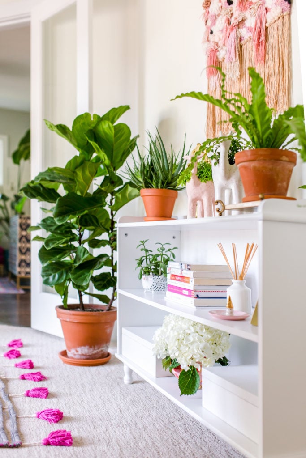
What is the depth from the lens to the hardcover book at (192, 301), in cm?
161.7
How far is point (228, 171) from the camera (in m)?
1.595
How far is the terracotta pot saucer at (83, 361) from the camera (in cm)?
240.7
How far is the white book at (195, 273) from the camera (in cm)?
164.8
